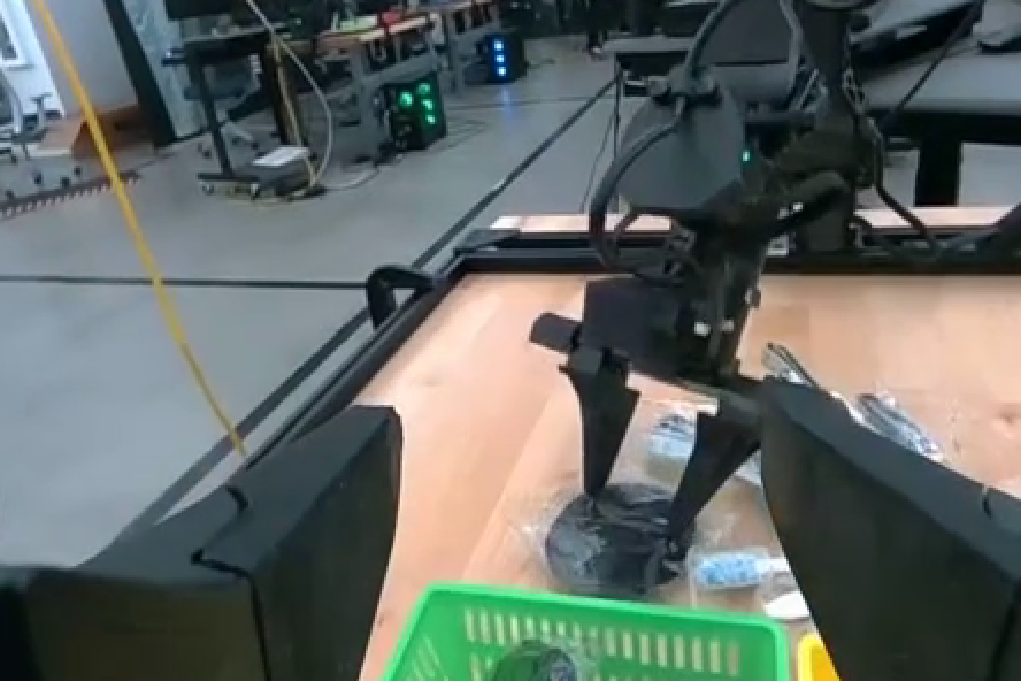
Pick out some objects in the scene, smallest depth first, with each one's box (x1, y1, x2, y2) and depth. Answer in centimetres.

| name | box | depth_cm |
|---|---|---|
| black computer tower | [384, 74, 448, 152] | 510.2 |
| black computer tower | [478, 30, 529, 83] | 606.0 |

